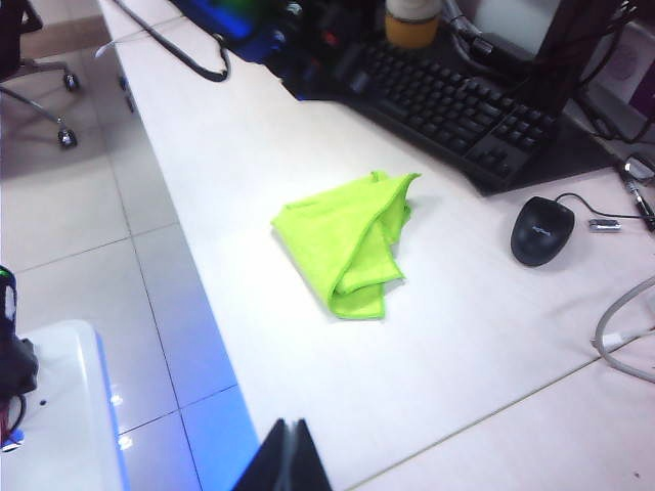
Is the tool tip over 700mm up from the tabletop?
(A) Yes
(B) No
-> B
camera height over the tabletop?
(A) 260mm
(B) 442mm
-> B
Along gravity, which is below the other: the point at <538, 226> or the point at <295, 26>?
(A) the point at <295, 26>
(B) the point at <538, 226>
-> B
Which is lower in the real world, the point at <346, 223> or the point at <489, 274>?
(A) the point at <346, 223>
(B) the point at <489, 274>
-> B
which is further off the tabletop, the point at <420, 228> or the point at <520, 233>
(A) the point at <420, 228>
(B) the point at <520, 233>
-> B
